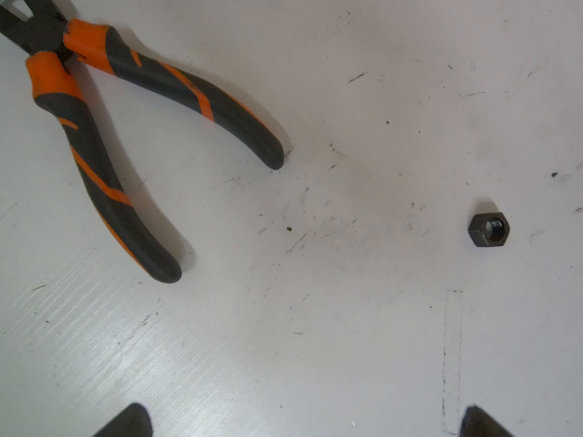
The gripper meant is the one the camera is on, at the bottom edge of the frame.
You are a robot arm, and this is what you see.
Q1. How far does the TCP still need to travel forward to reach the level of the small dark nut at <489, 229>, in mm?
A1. ~127 mm.

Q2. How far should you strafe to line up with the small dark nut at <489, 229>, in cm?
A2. 12.3 cm right.

